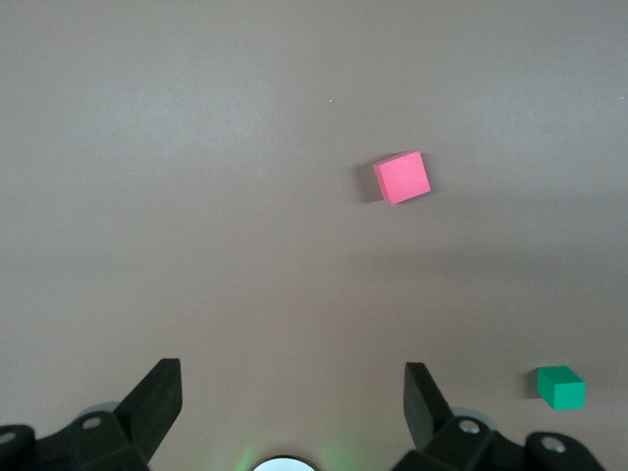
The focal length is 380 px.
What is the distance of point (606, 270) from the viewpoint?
2.043ft

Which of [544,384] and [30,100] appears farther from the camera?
[544,384]

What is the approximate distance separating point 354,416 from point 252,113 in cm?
55.3

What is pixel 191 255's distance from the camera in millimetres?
628

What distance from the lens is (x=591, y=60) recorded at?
1.811 ft

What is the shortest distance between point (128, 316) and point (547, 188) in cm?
72.4

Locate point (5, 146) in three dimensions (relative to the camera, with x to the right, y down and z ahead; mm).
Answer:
(-489, -146, 592)

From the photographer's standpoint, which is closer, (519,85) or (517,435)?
(519,85)

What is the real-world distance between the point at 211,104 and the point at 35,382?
1.944 feet

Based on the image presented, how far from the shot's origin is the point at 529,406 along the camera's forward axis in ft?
2.24

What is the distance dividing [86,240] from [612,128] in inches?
33.43

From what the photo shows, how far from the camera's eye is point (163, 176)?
60.0 cm

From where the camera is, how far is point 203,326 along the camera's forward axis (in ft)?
2.15

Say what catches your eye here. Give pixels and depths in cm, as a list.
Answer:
- red cube (401,177): 53.8 cm
- green cube (560,388): 61.8 cm

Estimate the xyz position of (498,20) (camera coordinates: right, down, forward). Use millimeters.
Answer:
(262, -316, 543)

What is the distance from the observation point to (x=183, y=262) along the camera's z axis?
0.63 metres

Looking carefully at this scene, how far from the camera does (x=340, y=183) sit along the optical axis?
0.60 m

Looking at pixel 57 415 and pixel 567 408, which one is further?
pixel 57 415
